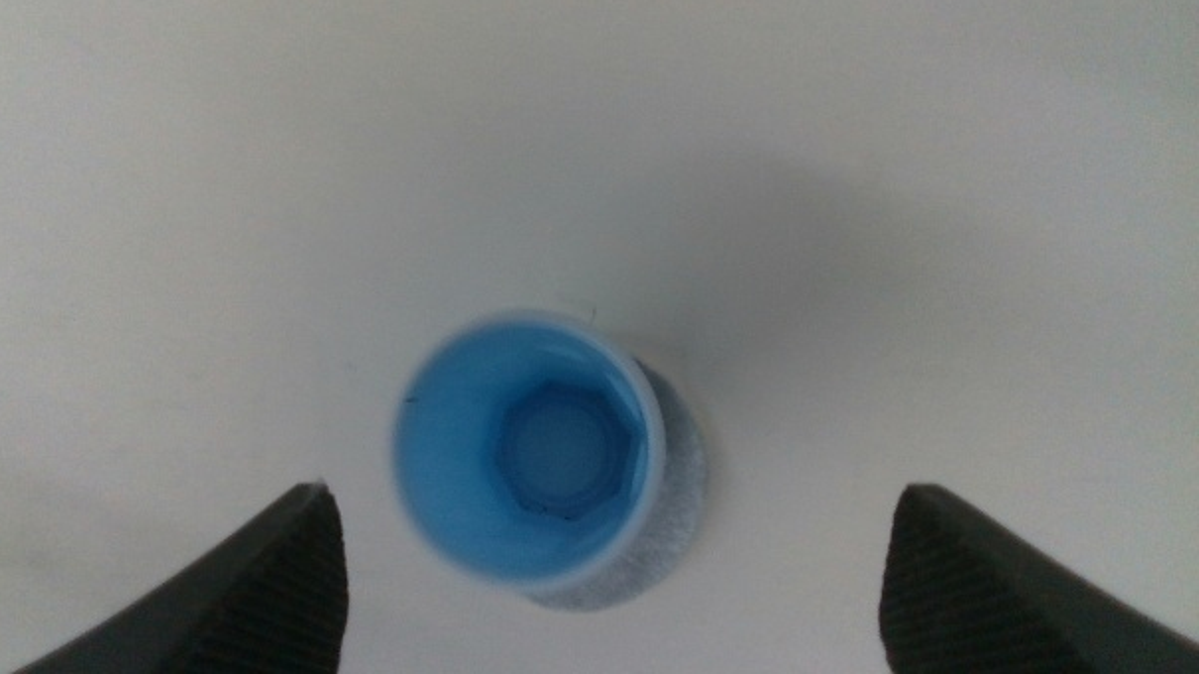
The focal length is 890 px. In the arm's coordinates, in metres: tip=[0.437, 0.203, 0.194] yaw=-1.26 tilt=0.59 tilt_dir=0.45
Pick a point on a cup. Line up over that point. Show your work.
Cup: at (532, 447)
Spot straight below the gripper: (636, 544)
Offset right in the image ≈ -0.034 m
Offset up in the image ≈ 0.031 m
Image right, in the arm's axes = (cos(yaw), sin(yaw)) = (cos(-1.26), sin(-1.26)) = (0.306, -0.952)
Image up, in the arm's axes = (-sin(yaw), cos(yaw)) = (0.952, 0.306)
Move = offset right × image right + offset up × image up = -0.034 × (0.306, -0.952) + 0.031 × (0.952, 0.306) = (0.019, 0.042) m
Target = tip + move = (0.437, 0.203) + (0.019, 0.042) = (0.456, 0.245) m
Distance to move = √(0.019² + 0.042²) = 0.046 m
Already lined up (within 0.02 m)? 0.046 ≥ 0.02, so no
